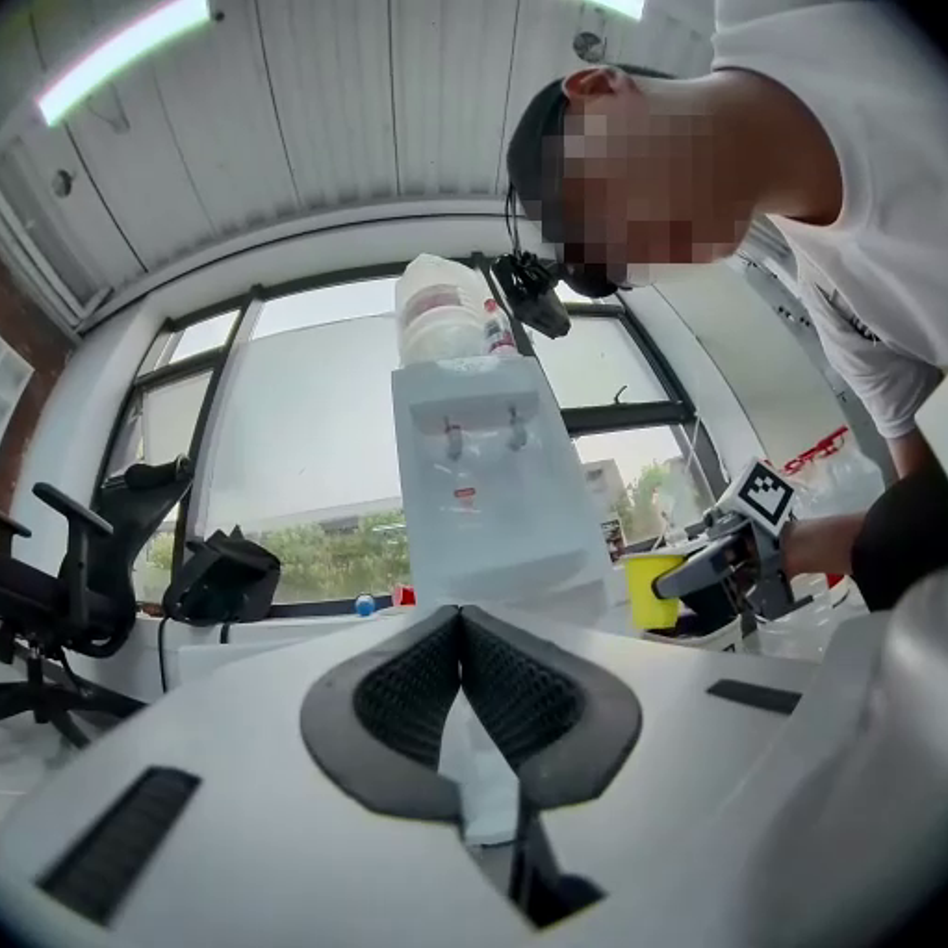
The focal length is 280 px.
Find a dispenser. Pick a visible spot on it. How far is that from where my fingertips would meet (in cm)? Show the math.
Where the fingertips would meet: pixel (471, 599), depth ~ 11.0 cm
Dispenser: pixel (477, 490), depth ~ 44.9 cm
Forward = object depth - fingertip depth = 44.9 - 11.0 = 33.9 cm
Right of the fingertips ~ 3.3 cm
Down from the fingertips ~ -2.2 cm
Straight-line distance = sqrt(forward**2 + right**2 + down**2) = sqrt(33.9**2 + 3.3**2 + (-2.2)**2) = 34.1 cm
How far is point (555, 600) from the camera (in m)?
0.367
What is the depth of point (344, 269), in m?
1.708
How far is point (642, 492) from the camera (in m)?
1.165
